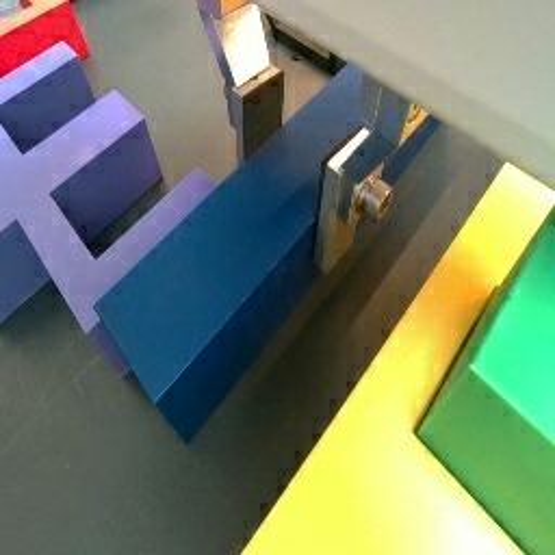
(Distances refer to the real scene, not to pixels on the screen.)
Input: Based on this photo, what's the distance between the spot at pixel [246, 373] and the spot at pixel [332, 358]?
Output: About 35 mm
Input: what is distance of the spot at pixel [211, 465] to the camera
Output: About 123 mm
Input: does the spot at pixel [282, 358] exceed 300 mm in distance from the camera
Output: No
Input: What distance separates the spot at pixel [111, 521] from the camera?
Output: About 117 mm
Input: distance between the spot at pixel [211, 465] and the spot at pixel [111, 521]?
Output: About 36 mm
